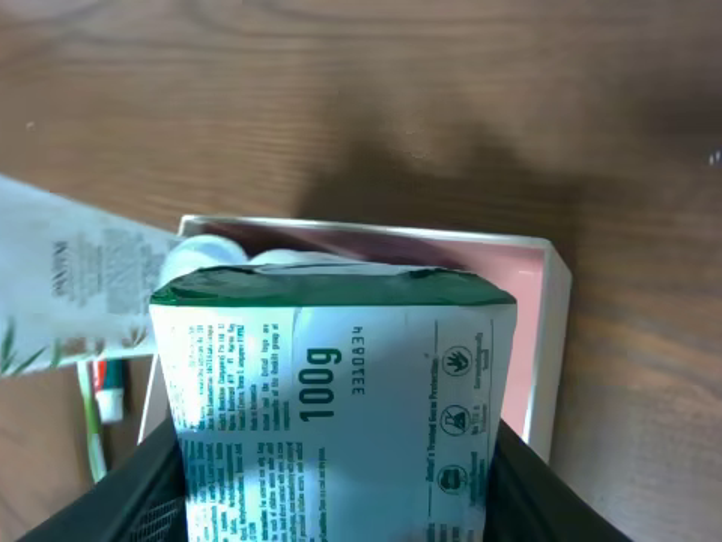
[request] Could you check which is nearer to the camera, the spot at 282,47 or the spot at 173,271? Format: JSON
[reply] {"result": "spot at 173,271"}
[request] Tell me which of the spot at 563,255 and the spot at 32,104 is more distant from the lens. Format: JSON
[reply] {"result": "spot at 32,104"}
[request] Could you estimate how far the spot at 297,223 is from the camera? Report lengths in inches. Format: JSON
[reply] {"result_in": 8.9}
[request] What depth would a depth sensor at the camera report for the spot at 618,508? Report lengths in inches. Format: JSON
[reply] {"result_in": 9.1}
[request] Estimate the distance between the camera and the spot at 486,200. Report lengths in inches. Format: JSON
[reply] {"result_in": 11.1}
